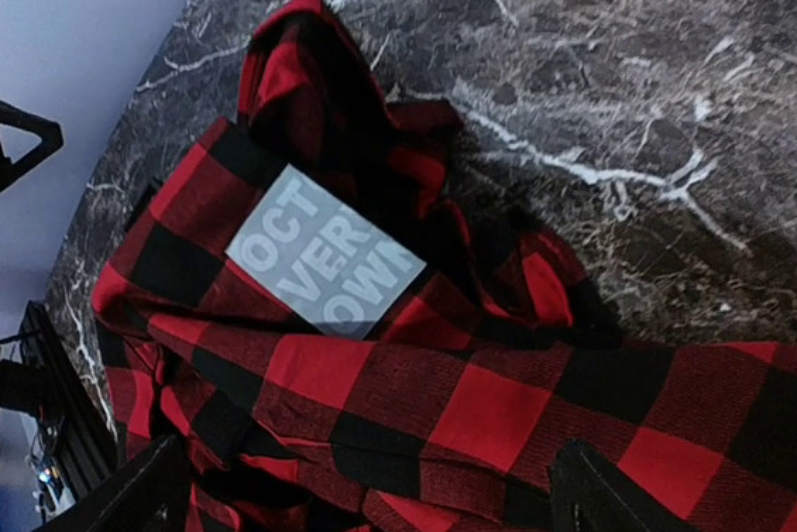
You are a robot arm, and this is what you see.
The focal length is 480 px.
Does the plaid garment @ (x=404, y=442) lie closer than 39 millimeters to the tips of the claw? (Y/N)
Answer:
N.
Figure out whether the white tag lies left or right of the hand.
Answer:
left
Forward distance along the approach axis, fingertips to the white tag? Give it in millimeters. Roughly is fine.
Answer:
112
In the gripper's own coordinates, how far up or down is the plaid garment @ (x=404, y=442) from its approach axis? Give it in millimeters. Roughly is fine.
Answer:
down: 67
